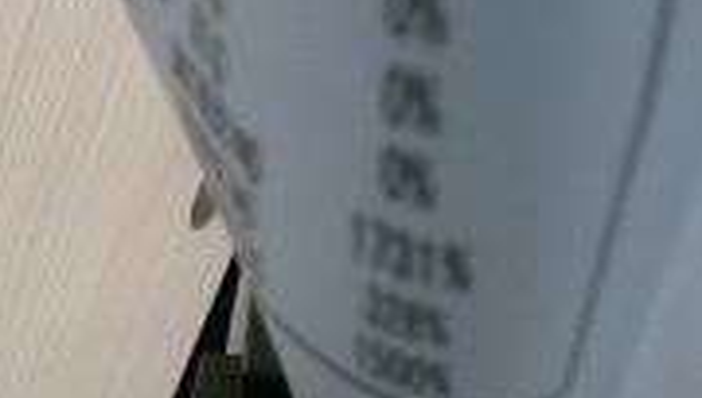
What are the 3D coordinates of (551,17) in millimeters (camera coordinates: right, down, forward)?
(10, -9, 44)

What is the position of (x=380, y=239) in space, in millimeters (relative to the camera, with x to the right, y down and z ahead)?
(2, 3, 54)

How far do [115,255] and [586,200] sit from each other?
38.3 centimetres

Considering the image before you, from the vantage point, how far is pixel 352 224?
0.055m

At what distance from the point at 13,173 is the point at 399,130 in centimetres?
28.1

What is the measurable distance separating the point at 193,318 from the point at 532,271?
20.77 inches

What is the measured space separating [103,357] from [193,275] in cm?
9.4

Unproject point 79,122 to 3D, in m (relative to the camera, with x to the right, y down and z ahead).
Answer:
(-0.107, -0.030, 0.329)

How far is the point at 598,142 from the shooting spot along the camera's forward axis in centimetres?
4.7

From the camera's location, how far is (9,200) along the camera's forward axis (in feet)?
1.008

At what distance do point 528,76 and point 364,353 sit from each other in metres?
0.024

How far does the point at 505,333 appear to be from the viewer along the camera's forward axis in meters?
0.054

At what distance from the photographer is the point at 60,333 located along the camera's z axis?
38.8cm

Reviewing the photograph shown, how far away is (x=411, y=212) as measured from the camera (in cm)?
5.2

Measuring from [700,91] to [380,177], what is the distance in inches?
0.71

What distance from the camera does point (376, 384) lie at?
6.0cm

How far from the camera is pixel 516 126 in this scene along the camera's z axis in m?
0.047

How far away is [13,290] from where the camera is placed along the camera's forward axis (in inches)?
13.14
